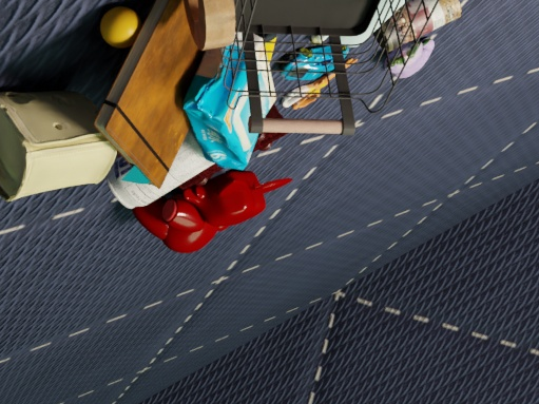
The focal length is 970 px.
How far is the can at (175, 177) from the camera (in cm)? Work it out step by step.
Opposite edges: (115, 199), (201, 149)
Actual size across the line of sight ≈ 12.8 cm
Apparent size = √((201 − 115)² + (199 − 149)²) = 99 px
Depth = focal length × actual size / apparent size = 970 × 12.8 / 99 = 125.4 cm
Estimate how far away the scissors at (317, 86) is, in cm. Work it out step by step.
Opposite edges: (281, 104), (357, 61)
Actual size across the line of sight ≈ 12.2 cm
Apparent size = √((357 − 281)² + (104 − 61)²) = 87 px
Depth = focal length × actual size / apparent size = 970 × 12.2 / 87 = 136.0 cm
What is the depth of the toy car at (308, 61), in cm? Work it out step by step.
Opposite edges: (275, 67), (332, 56)
Actual size across the line of sight ≈ 7.6 cm
Apparent size = √((332 − 275)² + (67 − 56)²) = 58 px
Depth = focal length × actual size / apparent size = 970 × 7.6 / 58 = 127.1 cm
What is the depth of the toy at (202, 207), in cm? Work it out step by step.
Opposite edges: (157, 238), (288, 178)
Actual size across the line of sight ≈ 21.1 cm
Apparent size = √((288 − 157)² + (238 − 178)²) = 144 px
Depth = focal length × actual size / apparent size = 970 × 21.1 / 144 = 142.1 cm
